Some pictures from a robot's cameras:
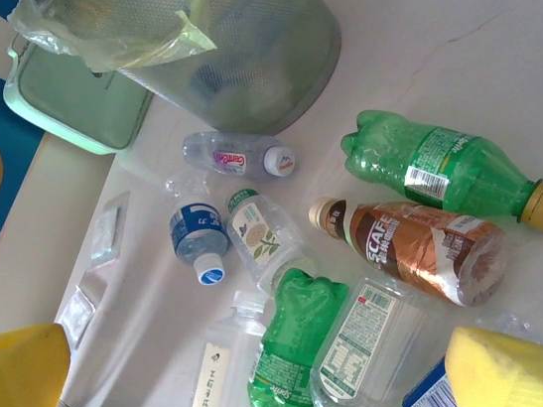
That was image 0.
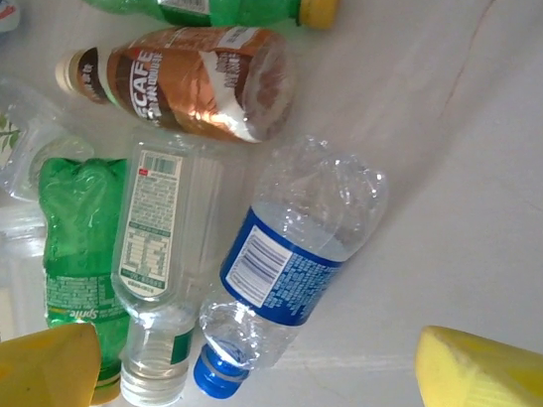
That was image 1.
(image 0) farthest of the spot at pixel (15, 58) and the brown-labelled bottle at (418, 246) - the spot at pixel (15, 58)
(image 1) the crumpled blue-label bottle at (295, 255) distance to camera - 18.2 centimeters
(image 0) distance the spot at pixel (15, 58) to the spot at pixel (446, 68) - 65.9 centimeters
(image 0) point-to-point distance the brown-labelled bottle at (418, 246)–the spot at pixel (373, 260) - 4.1 centimeters
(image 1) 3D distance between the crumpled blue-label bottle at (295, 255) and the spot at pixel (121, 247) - 9.8 centimeters
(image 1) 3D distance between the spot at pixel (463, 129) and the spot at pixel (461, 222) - 4.9 centimeters
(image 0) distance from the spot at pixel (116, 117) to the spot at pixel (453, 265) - 66.4 centimeters
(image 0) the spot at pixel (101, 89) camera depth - 70.6 centimeters
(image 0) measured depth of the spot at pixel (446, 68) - 37.6 centimeters
